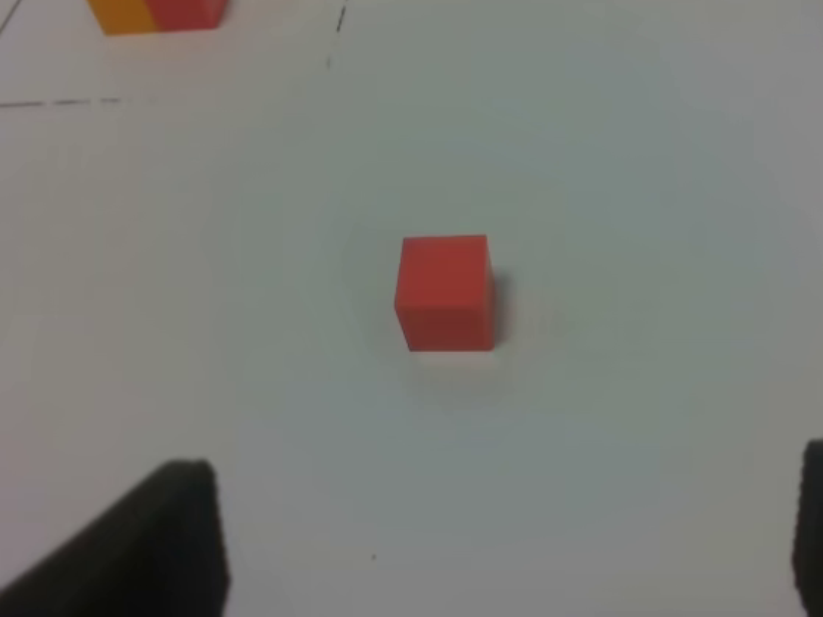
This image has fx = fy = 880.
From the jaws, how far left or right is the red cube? About 0.013 m left, I think.
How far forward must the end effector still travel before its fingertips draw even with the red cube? 0.262 m ahead.
